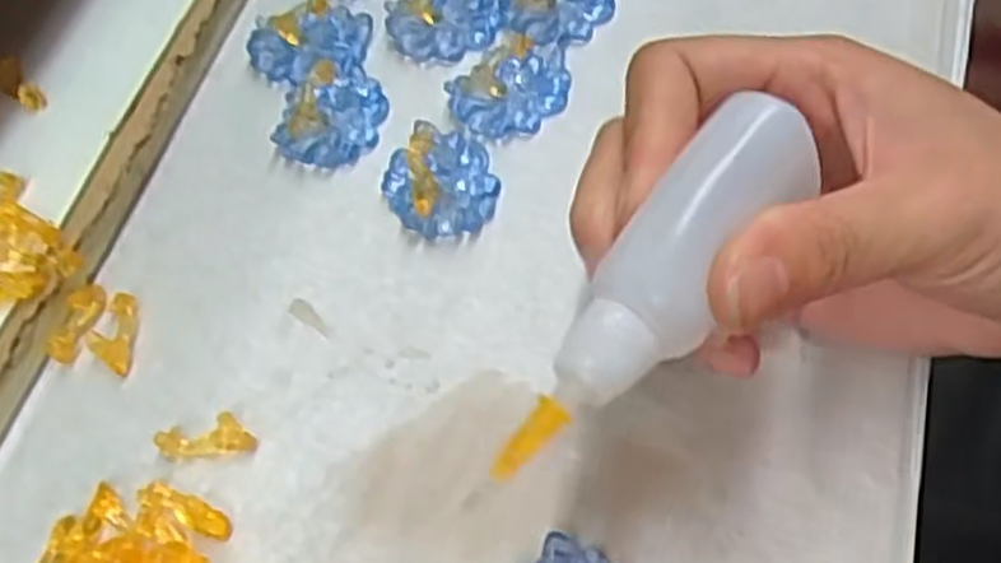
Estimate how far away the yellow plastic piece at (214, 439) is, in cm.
24.3
